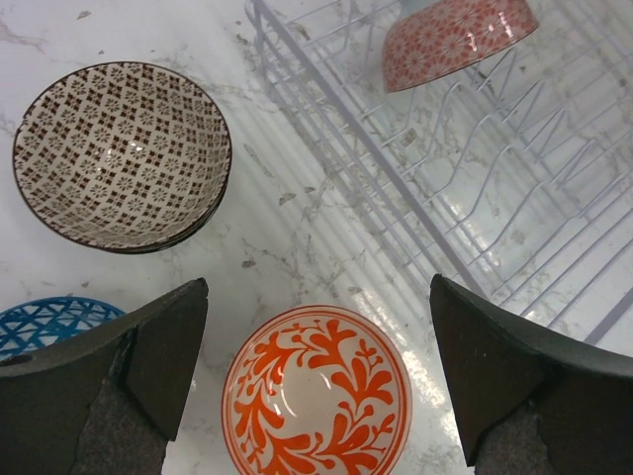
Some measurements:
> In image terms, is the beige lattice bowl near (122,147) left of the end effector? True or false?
true
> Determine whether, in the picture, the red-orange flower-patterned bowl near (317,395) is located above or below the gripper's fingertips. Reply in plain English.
The red-orange flower-patterned bowl near (317,395) appears below the gripper's fingertips in the picture.
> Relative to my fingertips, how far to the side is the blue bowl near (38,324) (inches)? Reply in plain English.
The left-right offset of the blue bowl near (38,324) with respect to the end effector is 6.5 inches left.
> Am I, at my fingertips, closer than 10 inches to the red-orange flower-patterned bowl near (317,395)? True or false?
true
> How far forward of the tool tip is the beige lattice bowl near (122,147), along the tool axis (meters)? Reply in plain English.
Along the gripper's pointing direction, the beige lattice bowl near (122,147) lies ahead of the fingertips by 0.138 meters.
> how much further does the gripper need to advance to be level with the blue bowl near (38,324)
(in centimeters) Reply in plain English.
Along the gripper's pointing direction, the blue bowl near (38,324) lies ahead of the fingertips by 2.4 centimeters.
